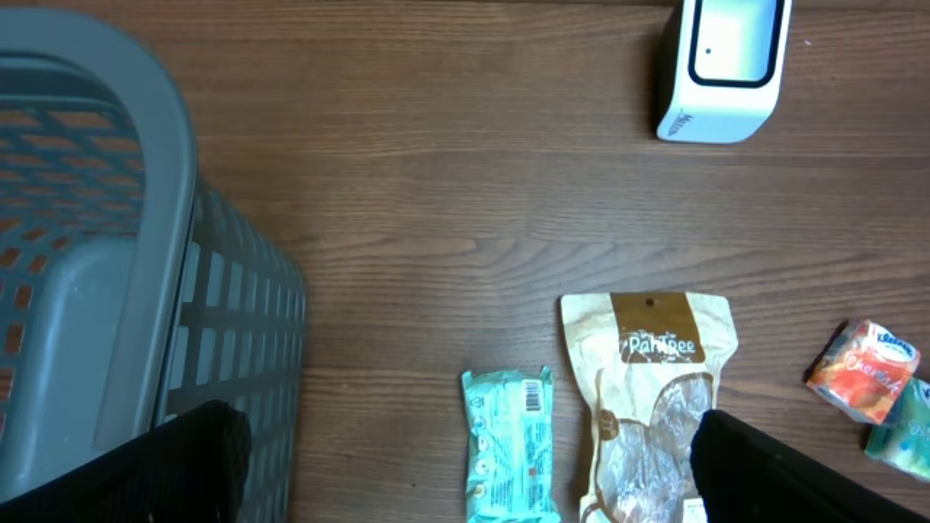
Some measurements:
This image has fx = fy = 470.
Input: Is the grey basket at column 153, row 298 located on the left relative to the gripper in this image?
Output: yes
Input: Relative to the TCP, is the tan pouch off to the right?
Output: yes
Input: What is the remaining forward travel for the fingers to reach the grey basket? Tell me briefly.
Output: About 42 mm, forward only.
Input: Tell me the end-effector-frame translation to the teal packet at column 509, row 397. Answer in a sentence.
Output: It's 35 mm to the right, 202 mm down and 235 mm forward in the gripper's frame.
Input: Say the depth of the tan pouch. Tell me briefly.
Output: 391 mm from the camera.
